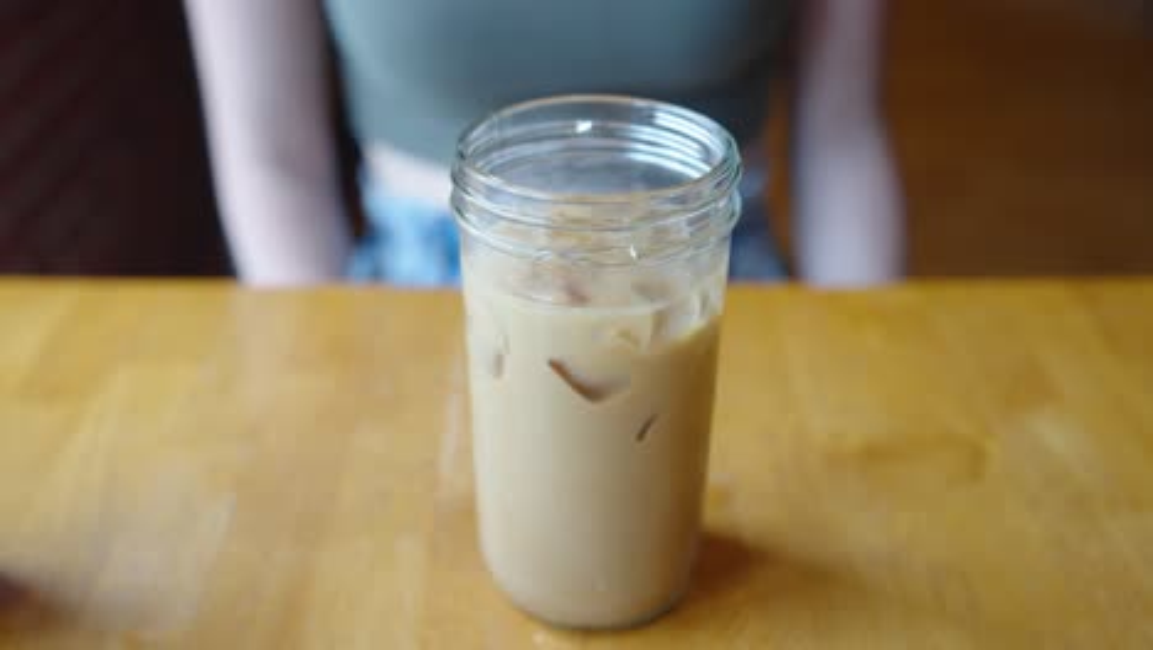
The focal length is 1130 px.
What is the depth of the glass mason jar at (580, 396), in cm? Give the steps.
Endpoints: (593, 95), (593, 630)
Physical size ~ 21.8 cm
Apparent size = 630 - 95 = 535 px
Depth = focal length * physical size / apparent size = 1130 * 21.8 / 535 = 46.0 cm
